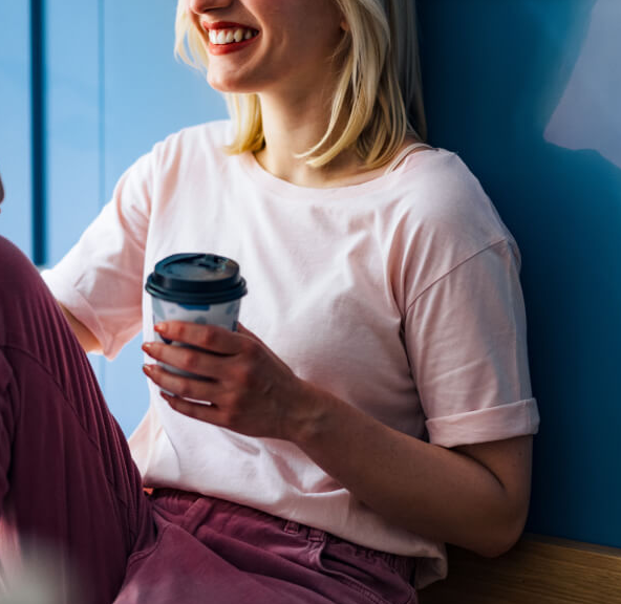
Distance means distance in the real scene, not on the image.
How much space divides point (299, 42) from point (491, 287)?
0.39m

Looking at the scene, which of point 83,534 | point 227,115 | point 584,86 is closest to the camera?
point 83,534

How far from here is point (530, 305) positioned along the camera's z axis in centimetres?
130

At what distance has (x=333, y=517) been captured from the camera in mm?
1163

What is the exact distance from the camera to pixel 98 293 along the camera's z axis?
4.49ft

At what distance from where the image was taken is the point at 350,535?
45.8 inches

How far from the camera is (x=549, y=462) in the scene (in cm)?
132

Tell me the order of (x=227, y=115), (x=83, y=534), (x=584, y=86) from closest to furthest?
1. (x=83, y=534)
2. (x=584, y=86)
3. (x=227, y=115)

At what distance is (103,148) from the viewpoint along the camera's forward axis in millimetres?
1595

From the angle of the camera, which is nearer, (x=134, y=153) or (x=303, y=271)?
(x=303, y=271)

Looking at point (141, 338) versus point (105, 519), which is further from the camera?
point (141, 338)

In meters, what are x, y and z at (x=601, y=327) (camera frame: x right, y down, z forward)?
(0.38, 0.03, 1.27)

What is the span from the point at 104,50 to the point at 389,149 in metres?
0.61

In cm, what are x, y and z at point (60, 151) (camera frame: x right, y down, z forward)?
(-44, -26, 164)

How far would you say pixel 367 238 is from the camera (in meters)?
1.17

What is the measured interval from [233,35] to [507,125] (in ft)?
1.27

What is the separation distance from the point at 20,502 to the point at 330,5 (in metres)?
0.70

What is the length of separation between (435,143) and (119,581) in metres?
0.72

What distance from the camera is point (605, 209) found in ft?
4.07

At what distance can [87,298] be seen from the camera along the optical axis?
136cm

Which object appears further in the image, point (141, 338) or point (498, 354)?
point (141, 338)

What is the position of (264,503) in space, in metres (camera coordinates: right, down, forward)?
(-0.06, 0.24, 1.17)

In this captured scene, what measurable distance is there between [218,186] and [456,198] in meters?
0.34
